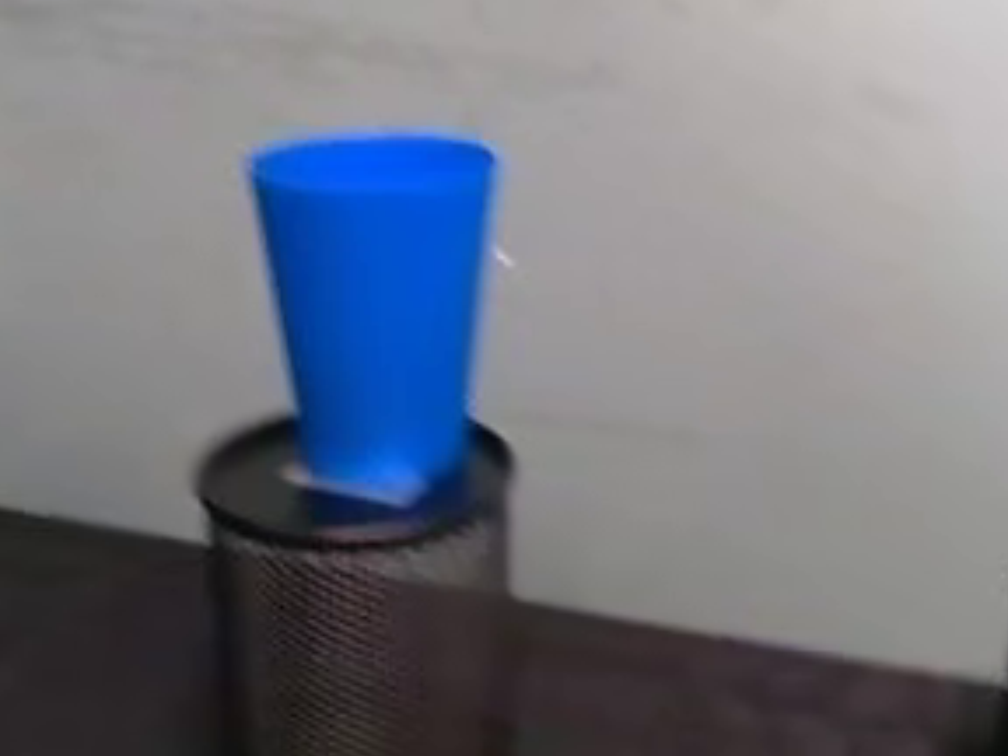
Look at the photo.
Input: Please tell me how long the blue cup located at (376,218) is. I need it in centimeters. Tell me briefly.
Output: Judging from the image, the blue cup located at (376,218) is about 9.8 cm long.
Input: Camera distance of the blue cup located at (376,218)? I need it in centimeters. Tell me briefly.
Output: The blue cup located at (376,218) sits 31.9 cm from the camera.
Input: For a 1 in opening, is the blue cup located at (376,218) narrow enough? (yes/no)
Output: no
